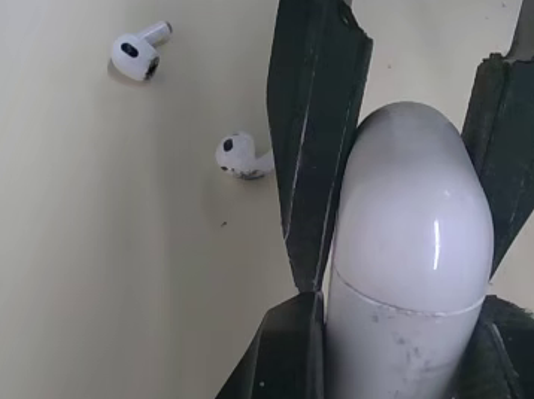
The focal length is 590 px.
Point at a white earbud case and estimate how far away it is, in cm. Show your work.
Location: (406, 289)
Edges: (332, 265), (486, 283)
Span in pixels = sqrt((486 - 332)**2 + (283 - 265)**2) = 155 px
Actual span ~ 1.9 cm
Depth = focal length * actual span / span in pixels = 590 * 1.9 / 155 = 7.2 cm
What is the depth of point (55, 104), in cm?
21.9
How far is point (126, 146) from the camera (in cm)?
21.7
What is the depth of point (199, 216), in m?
0.21
